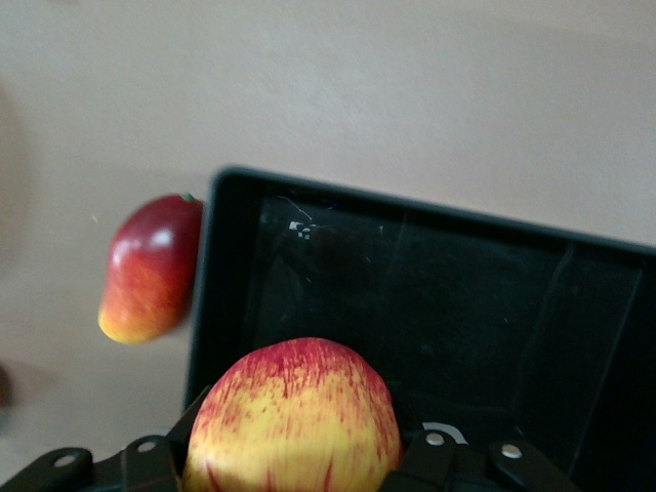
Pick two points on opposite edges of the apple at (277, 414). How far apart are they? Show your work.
Real span ≈ 5.7 cm
Opposite edges: (197, 414), (394, 414)
Apparent span = 394 - 197 = 197 px
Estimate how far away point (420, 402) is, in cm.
33.4
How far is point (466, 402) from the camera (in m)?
0.33
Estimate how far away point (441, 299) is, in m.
0.32
